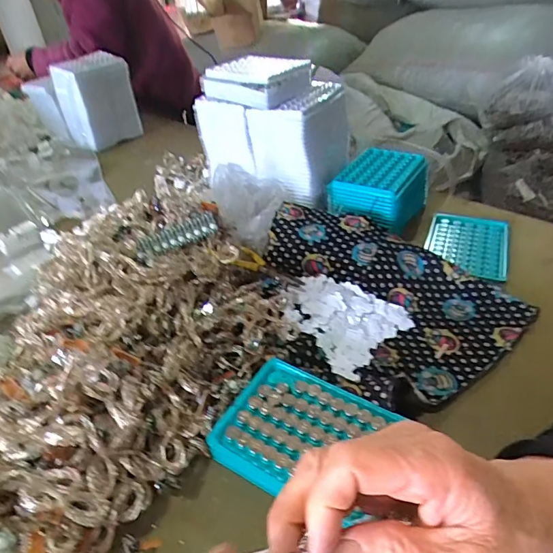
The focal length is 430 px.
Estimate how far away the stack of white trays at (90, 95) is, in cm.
91.4
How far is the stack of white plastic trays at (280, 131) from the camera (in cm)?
61.9
